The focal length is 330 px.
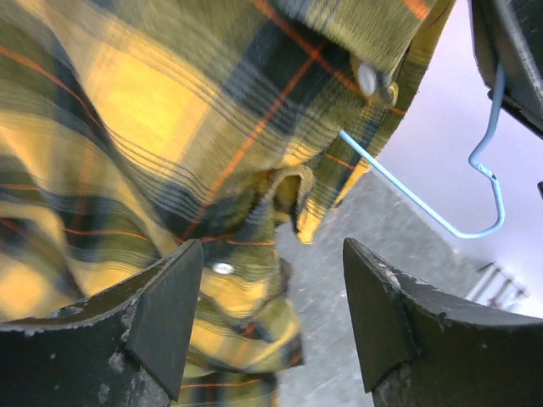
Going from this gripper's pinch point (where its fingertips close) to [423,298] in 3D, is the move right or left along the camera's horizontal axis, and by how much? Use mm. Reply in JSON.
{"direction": "right", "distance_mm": 39}

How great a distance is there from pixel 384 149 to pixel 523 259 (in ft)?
1.238

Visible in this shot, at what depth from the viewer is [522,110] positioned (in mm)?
156

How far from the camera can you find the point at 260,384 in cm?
45.6

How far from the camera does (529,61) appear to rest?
0.130 m

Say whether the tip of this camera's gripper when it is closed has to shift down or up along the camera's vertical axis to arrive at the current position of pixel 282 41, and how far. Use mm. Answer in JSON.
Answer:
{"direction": "up", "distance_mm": 84}

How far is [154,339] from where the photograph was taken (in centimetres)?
9.0

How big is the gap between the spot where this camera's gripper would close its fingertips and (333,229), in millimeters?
542

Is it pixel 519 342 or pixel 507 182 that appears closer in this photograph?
pixel 519 342

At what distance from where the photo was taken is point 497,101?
165 millimetres

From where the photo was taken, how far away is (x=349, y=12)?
4.33 inches

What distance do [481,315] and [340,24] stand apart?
0.320 feet

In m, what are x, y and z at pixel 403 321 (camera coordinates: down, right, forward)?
(0.028, 0.030, 0.079)

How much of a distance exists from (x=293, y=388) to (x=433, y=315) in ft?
1.578

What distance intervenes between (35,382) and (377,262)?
9.5cm

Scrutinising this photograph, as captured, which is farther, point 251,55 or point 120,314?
point 251,55

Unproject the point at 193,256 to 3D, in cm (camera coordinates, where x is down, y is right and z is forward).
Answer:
(2.1, -3.3, 13.3)

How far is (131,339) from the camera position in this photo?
75 millimetres

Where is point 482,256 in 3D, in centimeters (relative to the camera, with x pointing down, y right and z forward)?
(12.2, 46.7, 74.6)

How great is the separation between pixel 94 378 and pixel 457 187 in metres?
0.788

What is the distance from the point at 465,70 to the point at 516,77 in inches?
22.62

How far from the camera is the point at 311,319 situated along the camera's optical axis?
0.551m

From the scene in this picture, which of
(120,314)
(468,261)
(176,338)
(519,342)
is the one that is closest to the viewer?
(519,342)

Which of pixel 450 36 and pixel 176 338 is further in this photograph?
pixel 450 36

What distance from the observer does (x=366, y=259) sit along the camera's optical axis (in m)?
0.114

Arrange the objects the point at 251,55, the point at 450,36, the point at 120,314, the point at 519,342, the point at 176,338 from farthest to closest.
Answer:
the point at 450,36
the point at 251,55
the point at 176,338
the point at 120,314
the point at 519,342

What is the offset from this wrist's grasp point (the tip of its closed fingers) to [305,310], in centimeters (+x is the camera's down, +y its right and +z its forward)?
(16.2, 5.1, 40.7)
